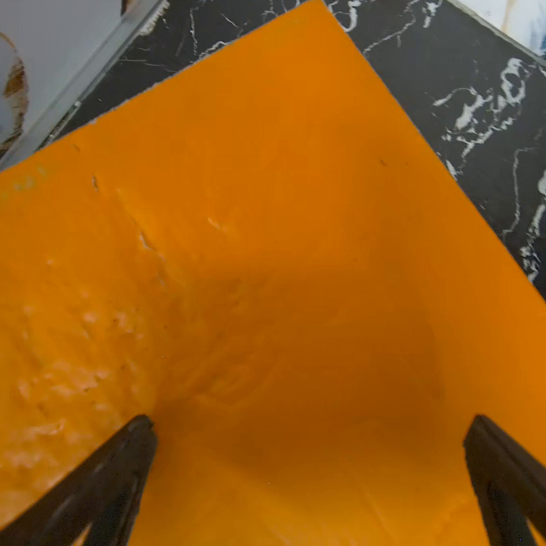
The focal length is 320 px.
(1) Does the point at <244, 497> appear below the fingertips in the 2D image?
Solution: Yes.
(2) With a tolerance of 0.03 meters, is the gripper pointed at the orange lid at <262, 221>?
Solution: No.
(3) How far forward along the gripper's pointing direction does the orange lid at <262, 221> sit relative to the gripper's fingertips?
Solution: 0.043 meters.
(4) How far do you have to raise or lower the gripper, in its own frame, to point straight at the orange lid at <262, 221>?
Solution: 0.046 meters up.
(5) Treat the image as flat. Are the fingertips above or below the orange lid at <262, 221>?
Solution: Below.
